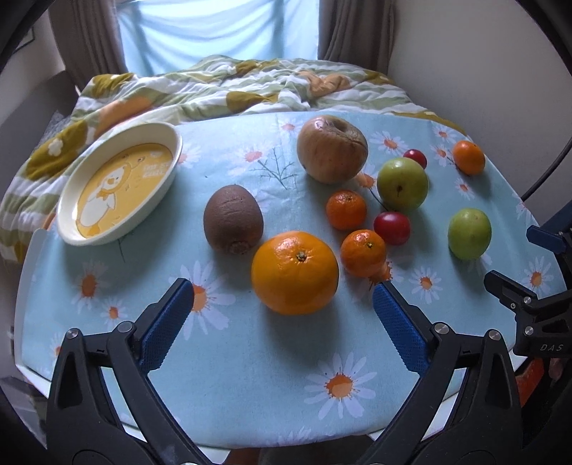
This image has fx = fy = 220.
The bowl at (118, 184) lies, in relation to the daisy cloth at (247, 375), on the left side of it in the image.
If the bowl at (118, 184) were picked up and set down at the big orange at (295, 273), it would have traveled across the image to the right.
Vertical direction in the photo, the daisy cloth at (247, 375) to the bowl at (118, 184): up.
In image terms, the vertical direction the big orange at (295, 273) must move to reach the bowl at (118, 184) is up.
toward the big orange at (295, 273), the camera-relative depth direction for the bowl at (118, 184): closer
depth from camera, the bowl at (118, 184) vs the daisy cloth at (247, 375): farther
